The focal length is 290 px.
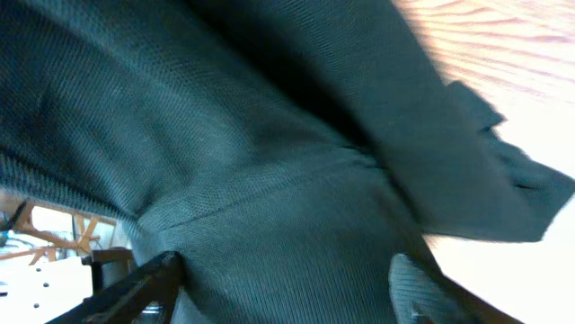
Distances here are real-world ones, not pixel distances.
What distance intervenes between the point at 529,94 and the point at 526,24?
7.7cm

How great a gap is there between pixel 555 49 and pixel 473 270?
217 mm

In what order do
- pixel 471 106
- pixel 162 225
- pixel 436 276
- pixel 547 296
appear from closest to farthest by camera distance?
pixel 436 276, pixel 162 225, pixel 547 296, pixel 471 106

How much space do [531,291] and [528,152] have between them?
11.6 centimetres

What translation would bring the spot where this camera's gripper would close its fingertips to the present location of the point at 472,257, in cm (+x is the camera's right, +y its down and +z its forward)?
(16.8, 5.2, 16.5)

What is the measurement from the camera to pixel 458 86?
30.7 centimetres

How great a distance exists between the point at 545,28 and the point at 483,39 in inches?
1.91

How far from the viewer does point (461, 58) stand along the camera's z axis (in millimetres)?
314

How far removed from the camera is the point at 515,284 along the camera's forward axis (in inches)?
9.36

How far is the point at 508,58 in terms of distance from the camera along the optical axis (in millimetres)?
287

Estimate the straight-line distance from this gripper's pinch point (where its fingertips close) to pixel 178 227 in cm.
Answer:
4.0

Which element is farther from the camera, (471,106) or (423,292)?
(471,106)

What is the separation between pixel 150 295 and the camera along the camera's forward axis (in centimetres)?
7.6

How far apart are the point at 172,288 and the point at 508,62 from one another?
1.151ft

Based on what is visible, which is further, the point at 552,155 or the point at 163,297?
the point at 552,155

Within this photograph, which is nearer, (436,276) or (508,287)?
(436,276)

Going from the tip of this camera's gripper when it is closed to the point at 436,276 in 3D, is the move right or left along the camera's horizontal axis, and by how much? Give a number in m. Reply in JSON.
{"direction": "right", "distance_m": 0.038}

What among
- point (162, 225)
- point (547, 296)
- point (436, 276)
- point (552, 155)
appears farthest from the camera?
point (552, 155)

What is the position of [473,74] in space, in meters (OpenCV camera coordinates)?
(0.198, -0.090, 0.302)

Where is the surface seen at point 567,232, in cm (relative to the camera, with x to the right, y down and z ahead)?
(22.4, 5.7, 22.9)

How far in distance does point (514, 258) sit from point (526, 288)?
2.3 centimetres

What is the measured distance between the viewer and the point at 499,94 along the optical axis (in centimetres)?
28.3

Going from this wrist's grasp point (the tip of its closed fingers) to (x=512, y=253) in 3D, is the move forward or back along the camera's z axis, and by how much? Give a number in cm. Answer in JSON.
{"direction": "forward", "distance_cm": 15.0}

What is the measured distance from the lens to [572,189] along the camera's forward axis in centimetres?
23.3

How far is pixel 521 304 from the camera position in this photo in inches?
9.15

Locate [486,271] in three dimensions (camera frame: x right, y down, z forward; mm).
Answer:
(175, 96, 251)

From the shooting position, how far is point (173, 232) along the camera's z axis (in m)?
0.102
